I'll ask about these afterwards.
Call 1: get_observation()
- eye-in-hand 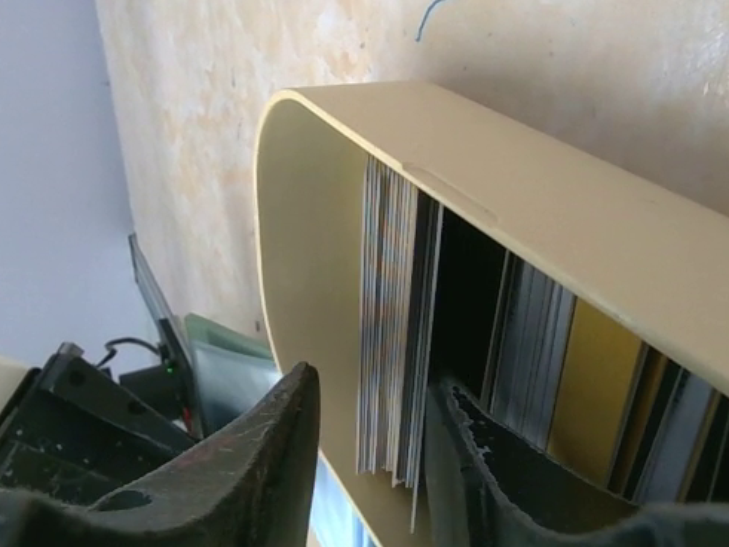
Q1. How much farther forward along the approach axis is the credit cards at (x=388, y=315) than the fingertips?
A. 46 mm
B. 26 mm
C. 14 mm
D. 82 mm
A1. C

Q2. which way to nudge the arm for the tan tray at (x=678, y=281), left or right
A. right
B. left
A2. A

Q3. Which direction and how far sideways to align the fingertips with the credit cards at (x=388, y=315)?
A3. right by 4 mm

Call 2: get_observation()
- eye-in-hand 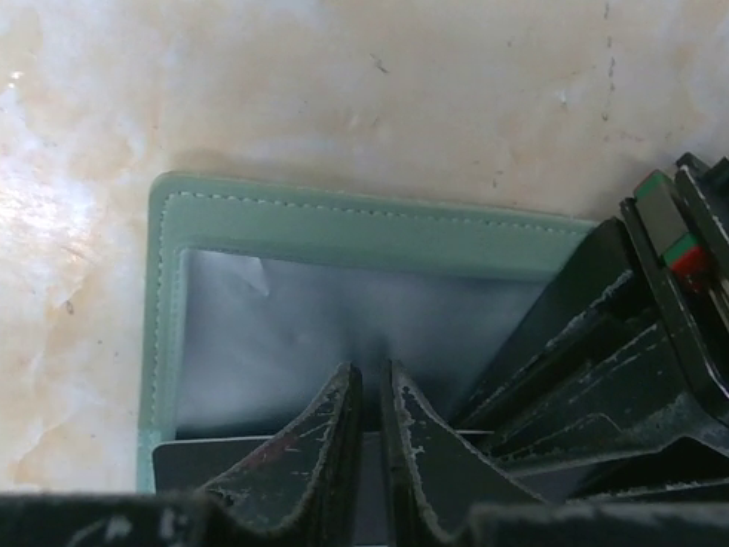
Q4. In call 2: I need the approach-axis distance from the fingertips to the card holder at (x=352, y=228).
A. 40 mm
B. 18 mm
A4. B

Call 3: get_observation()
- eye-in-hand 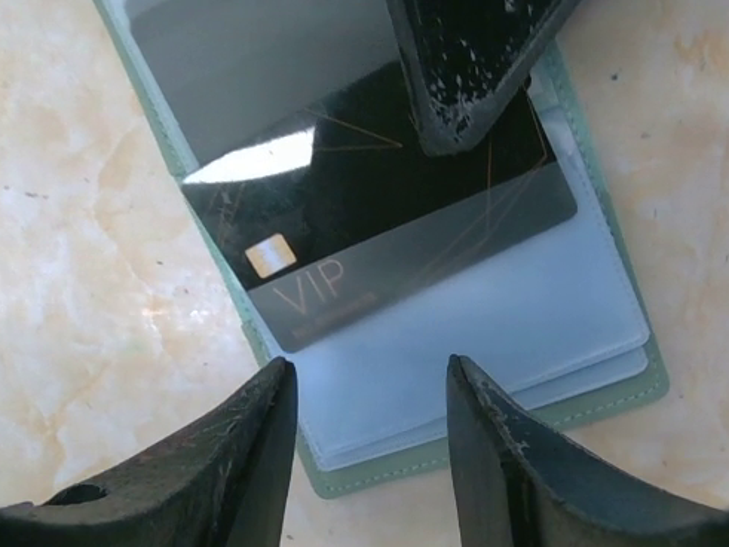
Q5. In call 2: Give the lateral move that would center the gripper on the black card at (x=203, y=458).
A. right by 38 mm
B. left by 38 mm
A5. B

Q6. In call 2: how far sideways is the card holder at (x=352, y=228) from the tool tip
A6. left by 4 mm

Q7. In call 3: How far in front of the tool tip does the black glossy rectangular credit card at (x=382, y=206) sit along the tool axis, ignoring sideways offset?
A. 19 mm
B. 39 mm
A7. B

